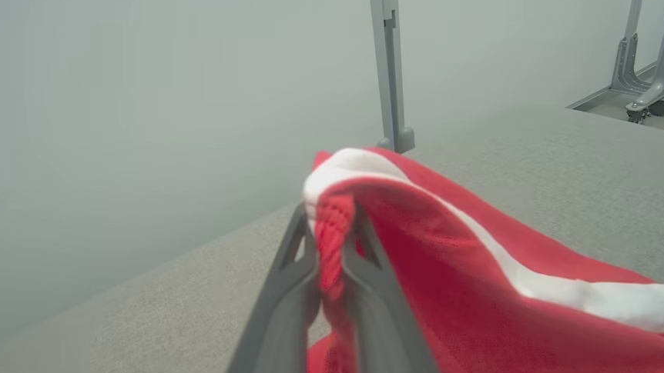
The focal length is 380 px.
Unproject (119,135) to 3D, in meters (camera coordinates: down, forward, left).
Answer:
(-0.078, 0.581, 0.326)

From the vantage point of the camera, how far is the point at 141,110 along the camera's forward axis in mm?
581

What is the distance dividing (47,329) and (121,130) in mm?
319

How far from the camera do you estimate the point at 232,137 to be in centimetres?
67.3

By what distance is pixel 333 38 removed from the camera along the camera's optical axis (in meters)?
0.69

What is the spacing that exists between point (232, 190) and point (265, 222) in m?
0.29

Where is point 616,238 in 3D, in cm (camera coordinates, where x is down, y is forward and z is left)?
(4.5, 31.8, -24.4)

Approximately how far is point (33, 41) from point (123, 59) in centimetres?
10.7

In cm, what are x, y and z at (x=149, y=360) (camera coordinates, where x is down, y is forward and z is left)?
(13.6, 29.4, 14.3)

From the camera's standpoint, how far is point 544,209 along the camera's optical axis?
364mm

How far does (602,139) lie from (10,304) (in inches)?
35.53

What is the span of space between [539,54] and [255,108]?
0.80 m

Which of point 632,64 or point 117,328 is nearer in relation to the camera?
point 117,328

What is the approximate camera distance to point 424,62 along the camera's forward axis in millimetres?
824

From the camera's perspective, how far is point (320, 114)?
74.7 centimetres

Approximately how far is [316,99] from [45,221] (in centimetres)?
48.9

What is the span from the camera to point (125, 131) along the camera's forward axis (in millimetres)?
583

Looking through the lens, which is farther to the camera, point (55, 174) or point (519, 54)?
point (519, 54)

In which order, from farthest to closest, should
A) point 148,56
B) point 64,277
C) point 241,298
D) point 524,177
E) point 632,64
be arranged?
point 632,64 > point 64,277 > point 148,56 > point 524,177 > point 241,298

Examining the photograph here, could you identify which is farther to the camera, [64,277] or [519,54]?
[519,54]

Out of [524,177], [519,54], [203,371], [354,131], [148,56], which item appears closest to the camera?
[203,371]

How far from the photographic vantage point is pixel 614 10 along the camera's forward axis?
1.10 metres

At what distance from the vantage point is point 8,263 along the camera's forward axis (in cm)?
57.2
